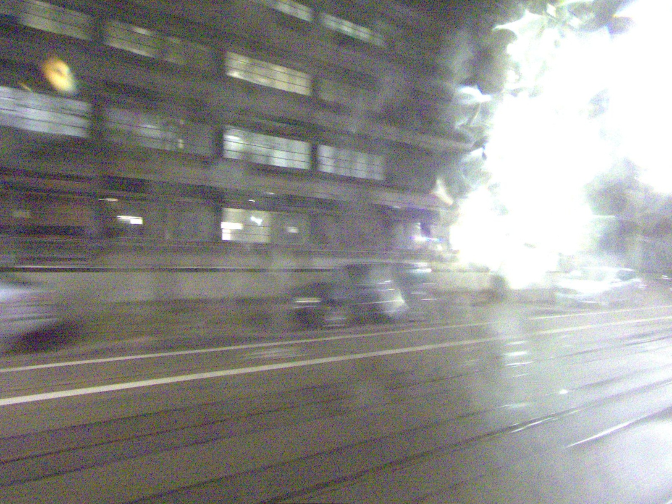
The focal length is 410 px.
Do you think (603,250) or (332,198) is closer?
(332,198)

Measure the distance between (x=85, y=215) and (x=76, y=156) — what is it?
2.57 meters

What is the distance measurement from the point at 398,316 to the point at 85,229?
50.2 ft

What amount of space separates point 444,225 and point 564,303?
52.0 feet

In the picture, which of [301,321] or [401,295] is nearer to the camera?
[301,321]

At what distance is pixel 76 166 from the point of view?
18210 millimetres

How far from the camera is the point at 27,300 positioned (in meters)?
6.33

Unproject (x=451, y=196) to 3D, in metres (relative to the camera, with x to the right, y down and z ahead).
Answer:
(8.63, -4.01, 31.68)

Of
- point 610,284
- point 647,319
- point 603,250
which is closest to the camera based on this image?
point 647,319

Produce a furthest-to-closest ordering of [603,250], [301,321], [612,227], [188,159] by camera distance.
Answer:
[612,227] > [603,250] > [188,159] > [301,321]

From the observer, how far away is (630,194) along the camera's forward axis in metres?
19.5

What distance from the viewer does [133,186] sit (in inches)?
761

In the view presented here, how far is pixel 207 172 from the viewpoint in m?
21.3

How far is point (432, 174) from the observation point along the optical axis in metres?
30.4

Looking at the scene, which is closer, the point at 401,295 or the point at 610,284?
the point at 401,295

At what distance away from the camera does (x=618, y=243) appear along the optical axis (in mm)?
36541

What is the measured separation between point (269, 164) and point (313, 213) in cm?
432

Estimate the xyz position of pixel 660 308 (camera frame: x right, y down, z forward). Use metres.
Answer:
(11.66, 1.96, 15.59)

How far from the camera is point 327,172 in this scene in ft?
78.1

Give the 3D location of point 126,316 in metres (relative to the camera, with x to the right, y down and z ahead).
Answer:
(-3.87, 1.13, 7.41)

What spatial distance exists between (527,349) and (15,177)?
18342mm

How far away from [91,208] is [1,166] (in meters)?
3.70

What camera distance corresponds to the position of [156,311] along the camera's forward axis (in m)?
7.96
